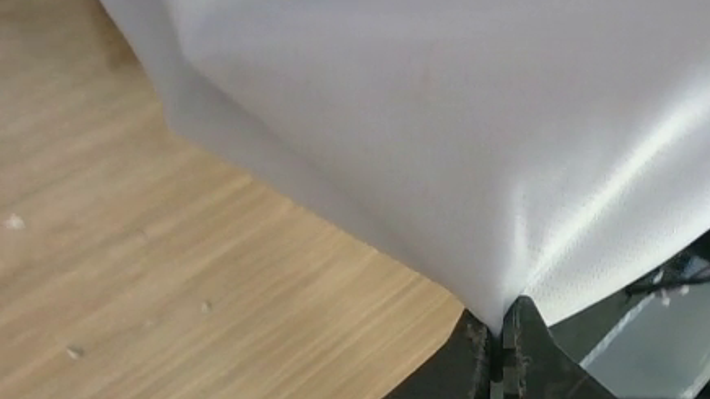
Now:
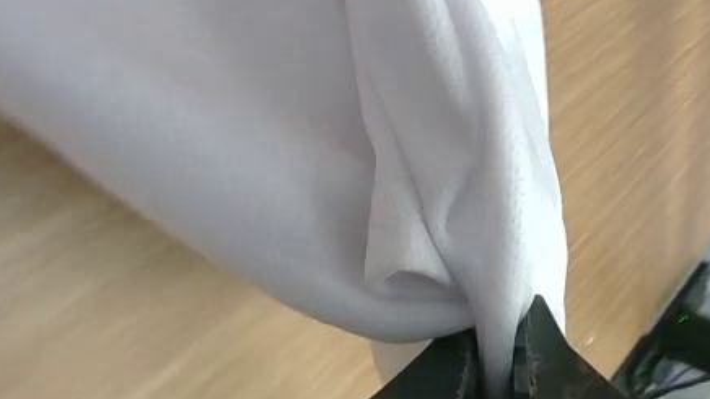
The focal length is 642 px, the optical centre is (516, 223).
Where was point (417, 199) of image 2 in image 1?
moved
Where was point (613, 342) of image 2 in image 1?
hidden
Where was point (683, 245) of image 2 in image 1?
out of view
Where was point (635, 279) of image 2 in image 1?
hidden
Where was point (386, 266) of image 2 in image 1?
moved
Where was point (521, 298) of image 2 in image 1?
moved
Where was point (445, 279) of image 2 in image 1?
moved
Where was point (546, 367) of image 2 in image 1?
on the gripper
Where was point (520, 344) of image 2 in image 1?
on the gripper
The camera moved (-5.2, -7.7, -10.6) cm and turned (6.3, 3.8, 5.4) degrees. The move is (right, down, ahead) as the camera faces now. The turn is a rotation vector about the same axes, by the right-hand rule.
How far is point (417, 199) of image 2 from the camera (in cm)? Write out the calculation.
Same point in image 1: it moved, so can't triangulate
Estimated depth ≈ 12.0 cm
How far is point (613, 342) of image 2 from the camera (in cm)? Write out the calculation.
Same point in image 1: hidden, so can't triangulate
Estimated depth ≈ 59.2 cm
